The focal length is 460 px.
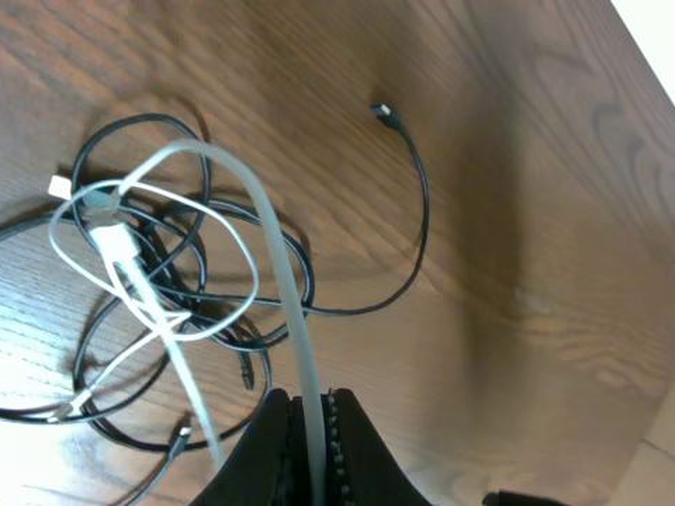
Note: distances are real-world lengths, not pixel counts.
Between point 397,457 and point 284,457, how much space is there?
484mm

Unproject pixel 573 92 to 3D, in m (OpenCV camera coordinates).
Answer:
(0.246, -0.169, 0.491)

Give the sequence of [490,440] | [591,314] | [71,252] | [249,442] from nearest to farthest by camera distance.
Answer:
[249,442] < [71,252] < [490,440] < [591,314]

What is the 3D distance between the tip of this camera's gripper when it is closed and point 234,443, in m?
0.33

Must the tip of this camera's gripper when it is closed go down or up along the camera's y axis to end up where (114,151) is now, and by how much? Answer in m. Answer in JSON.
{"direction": "up", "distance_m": 0.099}

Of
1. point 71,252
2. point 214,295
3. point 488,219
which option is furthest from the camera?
point 488,219

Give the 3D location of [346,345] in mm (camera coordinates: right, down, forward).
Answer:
(8, 85, 425)

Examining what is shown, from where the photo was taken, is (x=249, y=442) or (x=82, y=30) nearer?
(x=249, y=442)

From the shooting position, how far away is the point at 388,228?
0.41m

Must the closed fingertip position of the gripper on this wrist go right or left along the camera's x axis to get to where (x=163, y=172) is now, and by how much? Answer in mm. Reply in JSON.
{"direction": "left", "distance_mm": 110}

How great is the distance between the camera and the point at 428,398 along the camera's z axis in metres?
0.51

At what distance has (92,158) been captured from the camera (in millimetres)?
275

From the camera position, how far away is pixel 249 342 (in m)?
0.37

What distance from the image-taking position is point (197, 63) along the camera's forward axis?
0.29 meters

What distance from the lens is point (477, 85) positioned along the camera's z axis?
0.42 meters

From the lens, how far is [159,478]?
14.05 inches

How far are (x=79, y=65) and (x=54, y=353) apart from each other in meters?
0.19

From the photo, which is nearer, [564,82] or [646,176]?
[564,82]

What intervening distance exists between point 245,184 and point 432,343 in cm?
27.4

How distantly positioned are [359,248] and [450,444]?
0.989 feet

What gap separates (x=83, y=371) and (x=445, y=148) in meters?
0.35

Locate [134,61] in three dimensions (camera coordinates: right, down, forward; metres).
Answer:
(-0.125, -0.118, 0.273)

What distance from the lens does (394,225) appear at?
41.5 cm

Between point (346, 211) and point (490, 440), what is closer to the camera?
point (346, 211)

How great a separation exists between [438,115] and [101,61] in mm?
270

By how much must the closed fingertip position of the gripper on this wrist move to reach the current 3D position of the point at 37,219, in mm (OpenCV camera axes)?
(-175, -54, 169)

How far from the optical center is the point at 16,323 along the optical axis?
278mm
